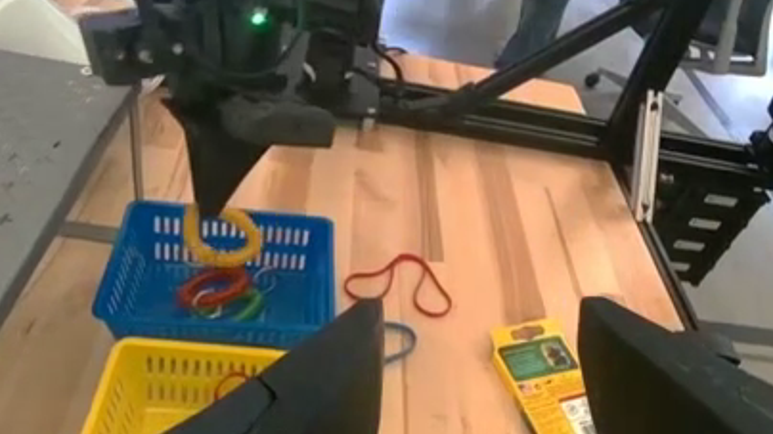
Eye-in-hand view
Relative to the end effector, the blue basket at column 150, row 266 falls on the left.
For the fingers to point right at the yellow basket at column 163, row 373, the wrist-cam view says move down.
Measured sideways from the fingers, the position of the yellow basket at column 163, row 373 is 7.1 inches to the left.
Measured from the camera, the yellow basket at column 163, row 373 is 15.2 inches away.
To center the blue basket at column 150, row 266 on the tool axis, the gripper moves 9.1 inches to the left and 5.8 inches down.
